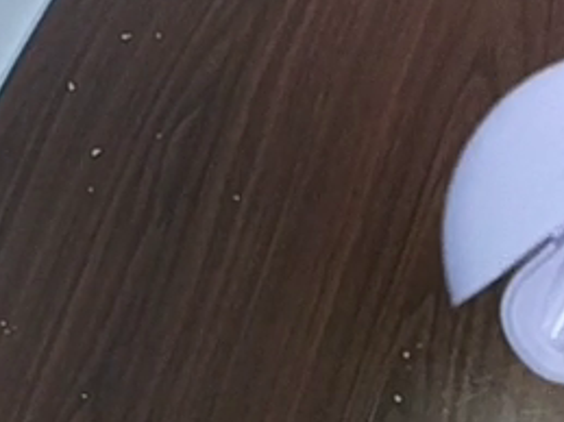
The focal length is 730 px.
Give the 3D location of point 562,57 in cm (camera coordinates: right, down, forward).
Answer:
(15.8, -9.1, 39.3)

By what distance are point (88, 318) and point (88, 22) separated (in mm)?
286

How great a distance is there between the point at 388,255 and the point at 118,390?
173 millimetres

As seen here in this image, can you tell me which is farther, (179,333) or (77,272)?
(77,272)

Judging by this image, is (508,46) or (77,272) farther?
(77,272)

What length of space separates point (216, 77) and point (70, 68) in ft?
0.512

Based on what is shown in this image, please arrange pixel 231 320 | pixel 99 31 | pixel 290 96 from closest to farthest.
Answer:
pixel 231 320, pixel 290 96, pixel 99 31

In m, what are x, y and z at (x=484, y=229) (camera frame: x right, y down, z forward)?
(0.025, 0.002, 0.090)

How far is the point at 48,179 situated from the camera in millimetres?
527

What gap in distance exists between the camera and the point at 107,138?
0.520 metres

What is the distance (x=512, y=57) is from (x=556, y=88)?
34.5 centimetres

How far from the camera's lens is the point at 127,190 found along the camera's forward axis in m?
0.484

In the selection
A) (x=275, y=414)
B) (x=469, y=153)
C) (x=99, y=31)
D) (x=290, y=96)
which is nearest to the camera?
(x=469, y=153)

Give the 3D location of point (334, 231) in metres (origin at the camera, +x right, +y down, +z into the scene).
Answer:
(0.028, 0.011, 0.399)

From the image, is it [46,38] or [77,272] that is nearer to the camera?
[77,272]

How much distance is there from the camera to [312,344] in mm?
371

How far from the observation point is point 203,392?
1.258 ft

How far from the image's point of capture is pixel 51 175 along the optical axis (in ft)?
1.732

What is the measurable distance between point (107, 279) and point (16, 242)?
0.336ft

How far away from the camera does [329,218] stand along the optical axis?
40.4 cm

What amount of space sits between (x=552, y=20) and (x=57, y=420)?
381 mm

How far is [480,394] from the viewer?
1.052ft

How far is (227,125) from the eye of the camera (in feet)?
1.552
